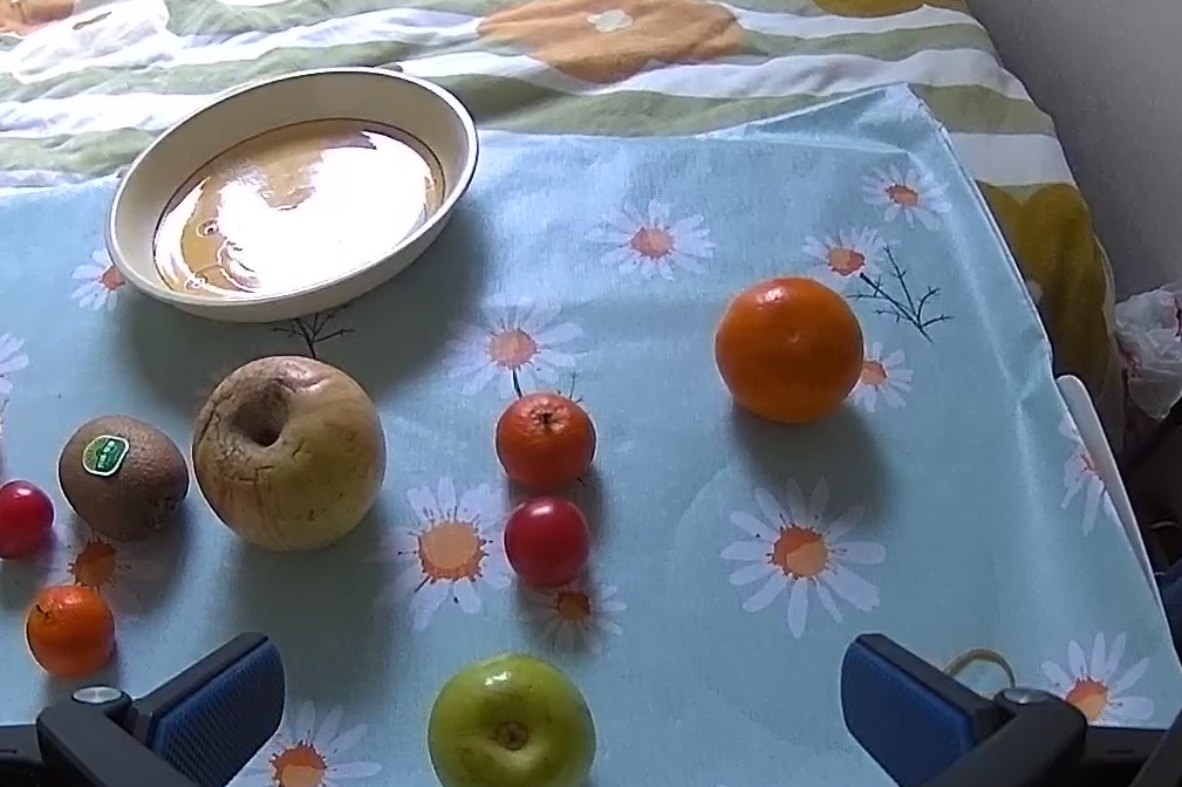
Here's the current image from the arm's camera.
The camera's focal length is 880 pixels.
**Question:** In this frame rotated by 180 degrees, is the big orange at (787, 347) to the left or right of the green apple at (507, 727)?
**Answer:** left

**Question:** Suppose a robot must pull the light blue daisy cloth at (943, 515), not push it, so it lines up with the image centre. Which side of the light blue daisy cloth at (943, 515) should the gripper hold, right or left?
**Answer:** left

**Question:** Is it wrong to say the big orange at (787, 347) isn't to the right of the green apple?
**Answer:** yes

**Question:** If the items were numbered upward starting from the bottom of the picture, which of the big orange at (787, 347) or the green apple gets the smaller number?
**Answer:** the green apple

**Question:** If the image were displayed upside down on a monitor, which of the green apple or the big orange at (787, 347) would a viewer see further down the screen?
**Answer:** the big orange

